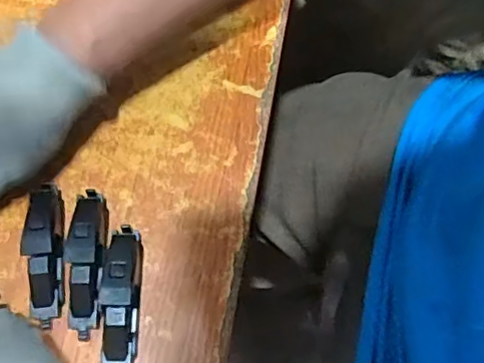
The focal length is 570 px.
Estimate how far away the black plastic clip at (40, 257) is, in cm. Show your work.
Edges: (44, 184), (43, 328)
Actual size ~ 8.2 cm
Size in pixels = sqrt((44 - 43)**2 + (328 - 184)**2) = 144 px
Distance = focal length * actual size / size in pixels = 570 * 8.2 / 144 = 32.5 cm
